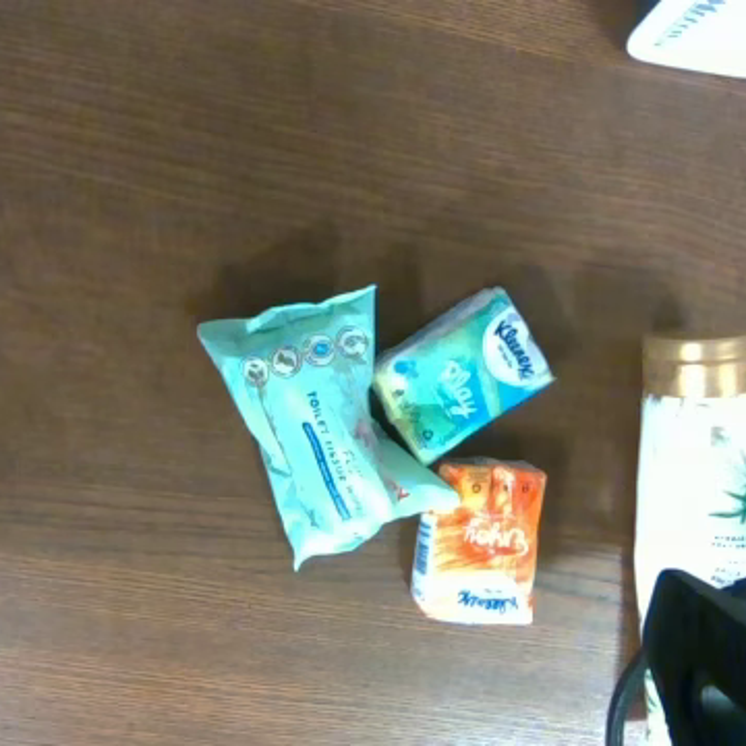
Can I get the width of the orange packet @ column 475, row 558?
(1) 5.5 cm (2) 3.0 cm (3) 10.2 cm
(1) 5.5 cm
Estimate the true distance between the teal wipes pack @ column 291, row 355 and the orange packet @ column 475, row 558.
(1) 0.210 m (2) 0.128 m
(2) 0.128 m
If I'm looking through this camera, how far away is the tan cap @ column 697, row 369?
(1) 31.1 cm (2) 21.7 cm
(1) 31.1 cm
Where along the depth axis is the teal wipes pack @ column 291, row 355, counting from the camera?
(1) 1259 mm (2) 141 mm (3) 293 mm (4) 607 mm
(3) 293 mm
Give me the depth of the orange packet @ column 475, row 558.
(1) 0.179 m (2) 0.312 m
(2) 0.312 m
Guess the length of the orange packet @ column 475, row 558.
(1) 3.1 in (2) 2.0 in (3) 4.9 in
(1) 3.1 in
